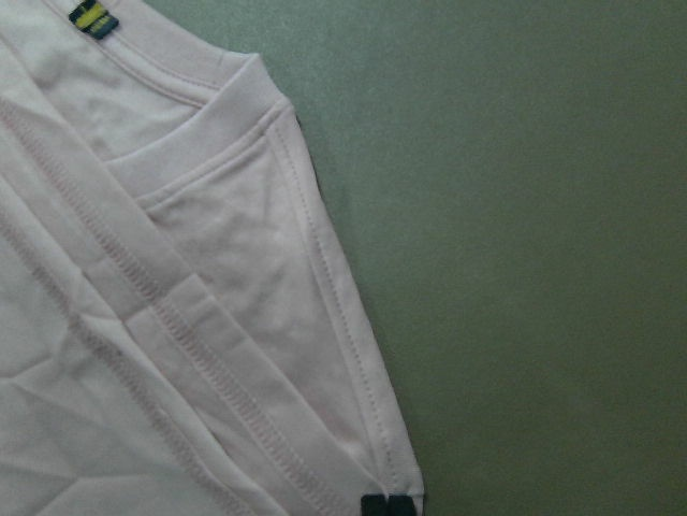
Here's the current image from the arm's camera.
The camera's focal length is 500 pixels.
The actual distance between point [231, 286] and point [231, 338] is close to 17 mm.
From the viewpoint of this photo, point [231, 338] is 159 mm away.
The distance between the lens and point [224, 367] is 157 mm.
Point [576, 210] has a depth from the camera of 159 mm.
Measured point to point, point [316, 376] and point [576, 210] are 98 mm apart.
